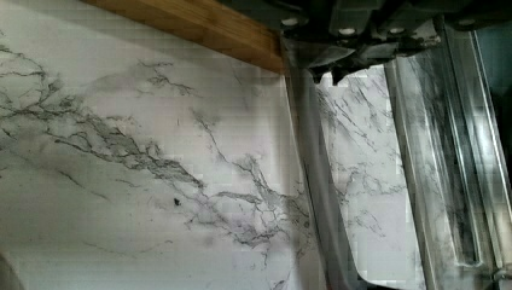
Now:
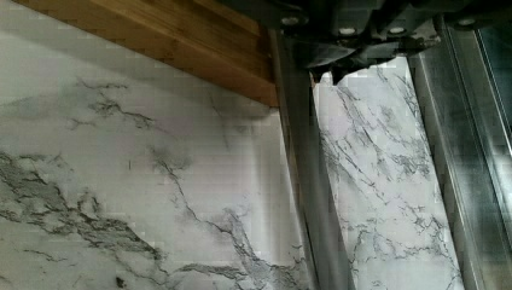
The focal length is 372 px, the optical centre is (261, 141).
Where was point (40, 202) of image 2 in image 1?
[122, 148]
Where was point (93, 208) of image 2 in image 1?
[156, 152]
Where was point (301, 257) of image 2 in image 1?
[303, 190]
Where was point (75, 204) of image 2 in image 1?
[144, 150]
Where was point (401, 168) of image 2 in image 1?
[391, 121]
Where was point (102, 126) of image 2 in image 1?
[157, 94]
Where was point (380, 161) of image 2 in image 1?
[373, 116]
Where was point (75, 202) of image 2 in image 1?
[144, 148]
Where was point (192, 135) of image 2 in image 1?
[220, 99]
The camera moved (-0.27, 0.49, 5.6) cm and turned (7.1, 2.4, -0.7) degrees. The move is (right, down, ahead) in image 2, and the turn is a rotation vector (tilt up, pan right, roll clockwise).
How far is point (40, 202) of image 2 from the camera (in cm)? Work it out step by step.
In image 1: (122, 148)
Lens distortion: small
Without the rotation = (122, 148) rotated by (-7.1, -2.4, 0.7) degrees = (102, 193)
Parallax in x = 102 - 40 = 62 px
Pixels from centre = 102 - 261 = -159 px
Depth = (focal length × move right - pixels from centre × move ahead) / parallax = (372 × (-0.27) - (-159) × 5.6) / 62 = (-100.44 - (-890.4)) / 62 = 789.96 / 62 = 12.7 cm
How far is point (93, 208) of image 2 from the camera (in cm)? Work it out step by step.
In image 1: (156, 152)
Lens distortion: small
Without the rotation = (156, 152) rotated by (-7.1, -2.4, 0.7) degrees = (137, 198)
Parallax in x = 137 - 93 = 44 px
Pixels from centre = 137 - 261 = -124 px
Depth = (focal length × move right - pixels from centre × move ahead) / parallax = (372 × (-0.27) - (-124) × 5.6) / 44 = (-100.44 - (-694.4)) / 44 = 593.96 / 44 = 13.5 cm
